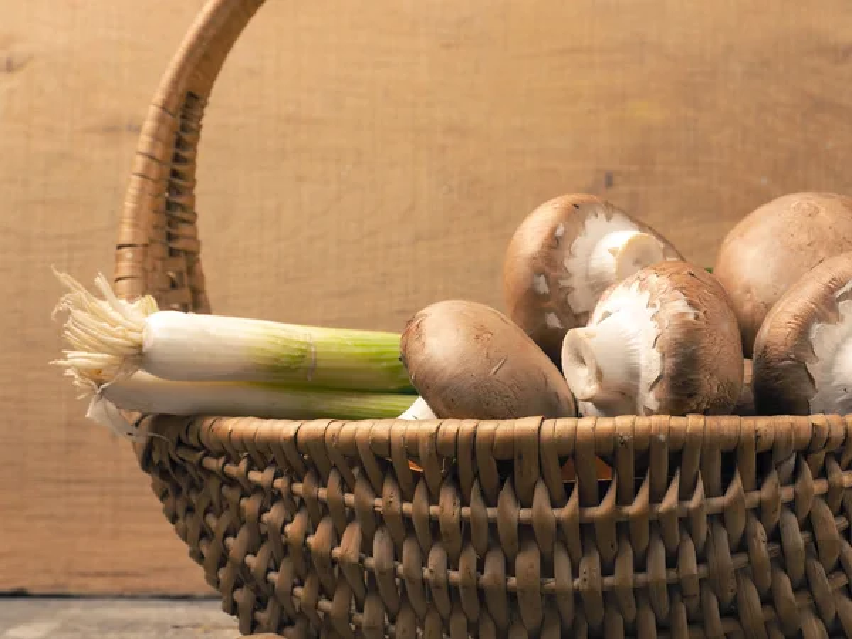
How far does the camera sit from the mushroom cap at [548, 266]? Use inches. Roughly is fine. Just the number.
19
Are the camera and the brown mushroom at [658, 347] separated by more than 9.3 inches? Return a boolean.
True
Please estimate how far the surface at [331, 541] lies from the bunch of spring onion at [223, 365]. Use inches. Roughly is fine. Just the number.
4
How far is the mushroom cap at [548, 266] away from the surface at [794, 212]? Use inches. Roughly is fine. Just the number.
4
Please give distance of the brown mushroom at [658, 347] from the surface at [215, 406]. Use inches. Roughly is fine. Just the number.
6
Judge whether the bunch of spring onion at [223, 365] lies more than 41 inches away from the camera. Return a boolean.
False
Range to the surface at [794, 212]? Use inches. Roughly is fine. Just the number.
19
